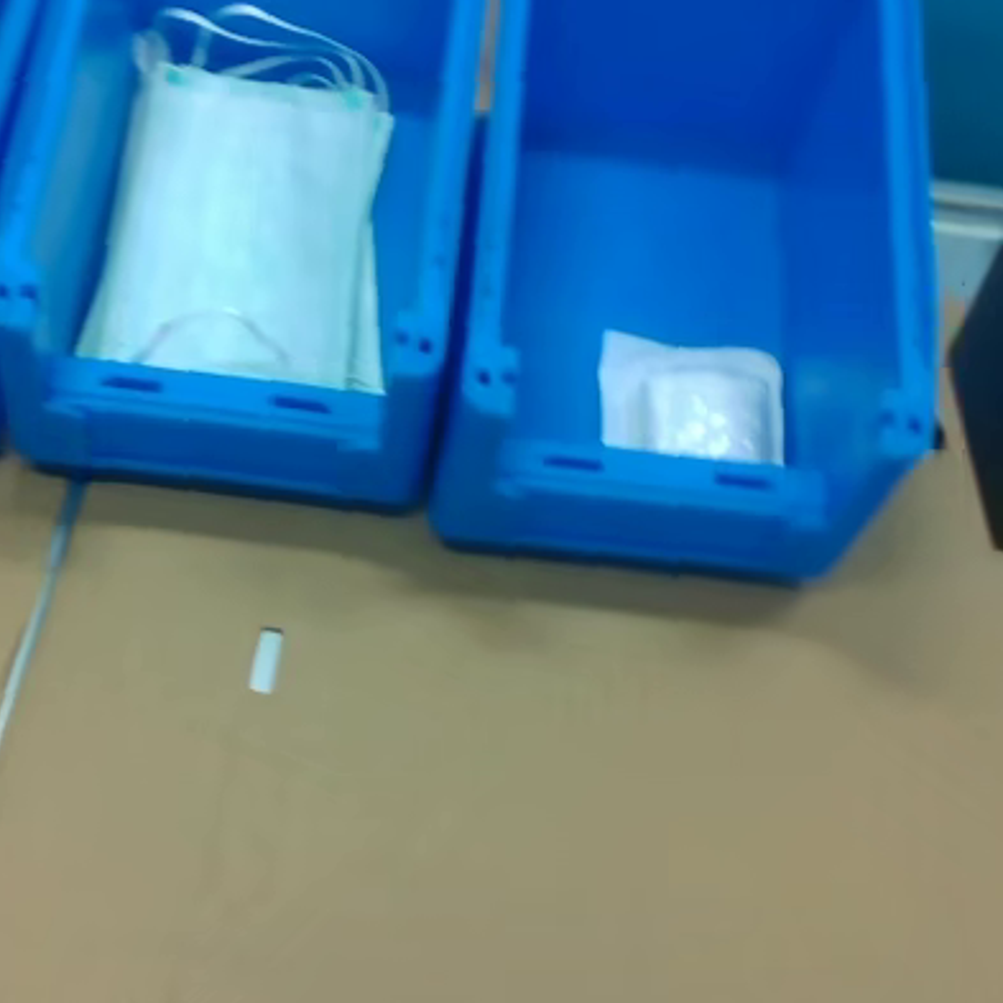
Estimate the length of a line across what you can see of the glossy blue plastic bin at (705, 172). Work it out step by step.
Actual size ≈ 15.0 cm
Opposite edges: (481, 213), (933, 258)
Size in the image = √((933 - 481)² + (258 - 213)²) = 454 px
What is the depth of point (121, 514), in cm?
58.5
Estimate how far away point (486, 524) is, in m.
0.563
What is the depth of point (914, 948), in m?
0.508
